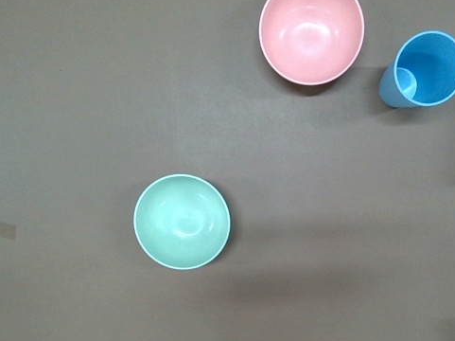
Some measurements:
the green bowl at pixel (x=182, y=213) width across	14 cm
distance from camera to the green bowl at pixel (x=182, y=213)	56 cm
